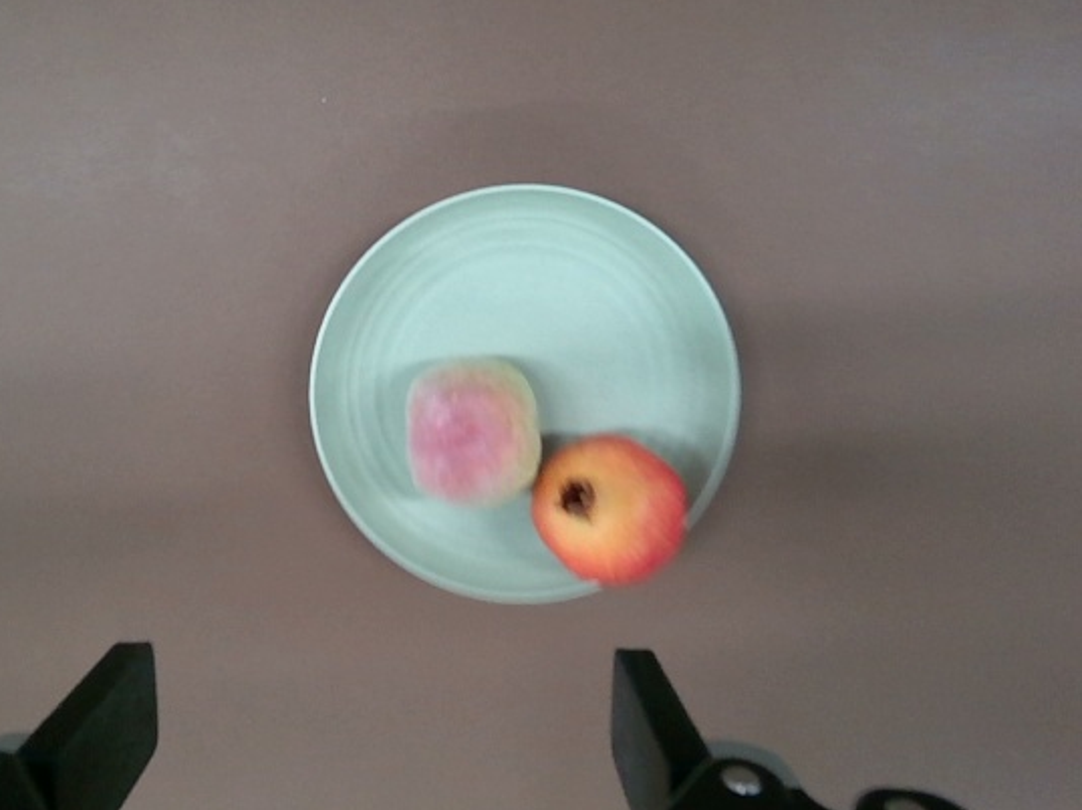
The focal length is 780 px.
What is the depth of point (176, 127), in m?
0.426
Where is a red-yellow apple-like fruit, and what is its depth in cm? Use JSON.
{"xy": [609, 500], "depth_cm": 38.9}
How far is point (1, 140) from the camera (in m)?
0.434
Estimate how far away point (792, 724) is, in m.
0.457
